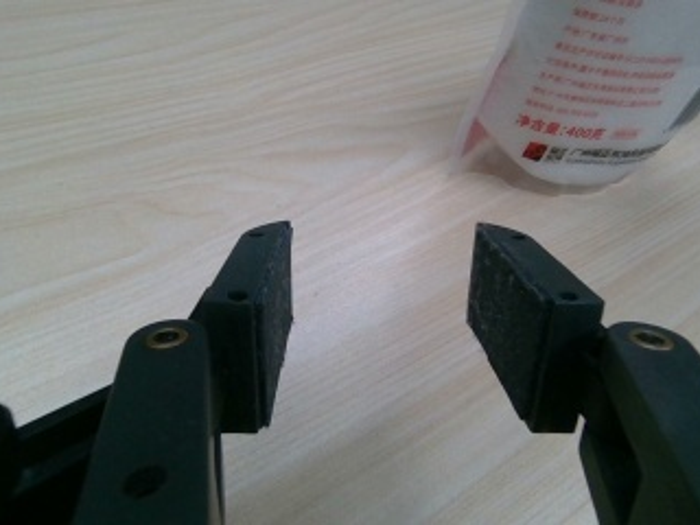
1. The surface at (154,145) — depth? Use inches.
The surface at (154,145) sits about 7.9 inches away.
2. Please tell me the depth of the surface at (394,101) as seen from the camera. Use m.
About 0.247 metres from the camera.
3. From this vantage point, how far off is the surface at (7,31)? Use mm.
The depth is 231 millimetres.
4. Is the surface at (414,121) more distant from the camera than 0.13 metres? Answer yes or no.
yes
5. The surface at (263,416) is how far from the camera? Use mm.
Around 85 millimetres.
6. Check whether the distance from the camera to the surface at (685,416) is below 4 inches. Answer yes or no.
yes
